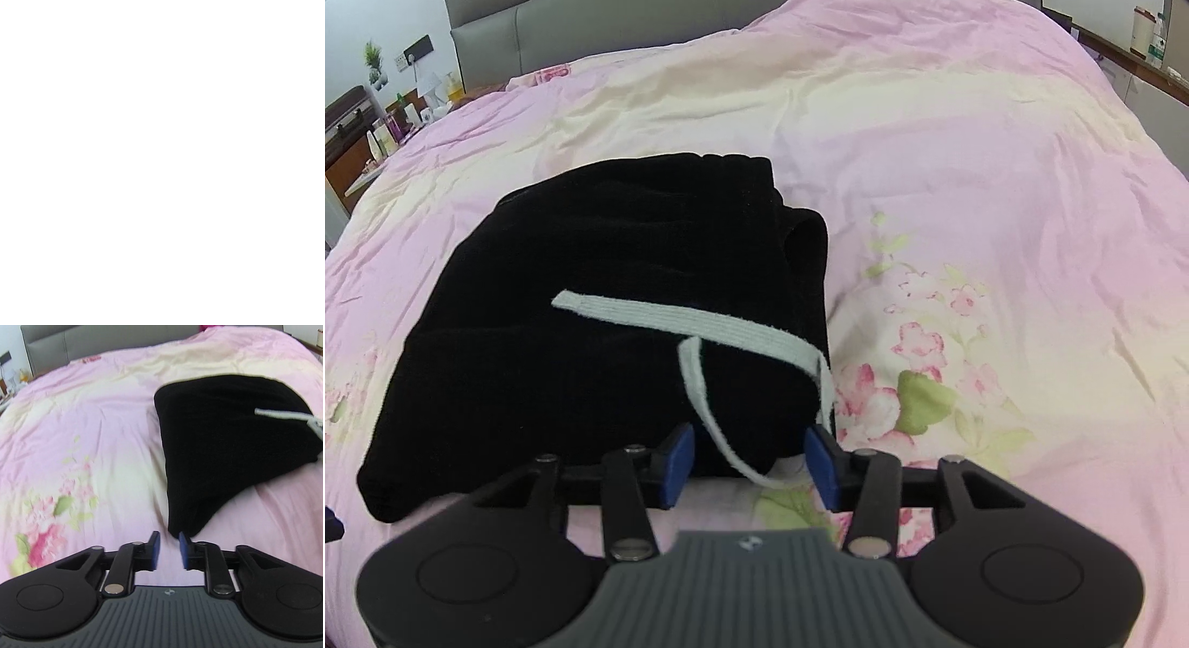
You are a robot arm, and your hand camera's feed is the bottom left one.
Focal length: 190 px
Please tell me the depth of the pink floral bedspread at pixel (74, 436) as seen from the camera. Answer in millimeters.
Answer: 372 mm
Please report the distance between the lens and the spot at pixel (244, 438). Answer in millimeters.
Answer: 259 mm
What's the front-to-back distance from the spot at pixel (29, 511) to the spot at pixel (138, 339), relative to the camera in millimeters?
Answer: 569 mm
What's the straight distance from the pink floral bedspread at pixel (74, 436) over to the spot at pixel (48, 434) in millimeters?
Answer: 100 mm
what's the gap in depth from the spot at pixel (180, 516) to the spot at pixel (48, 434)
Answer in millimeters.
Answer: 188 mm
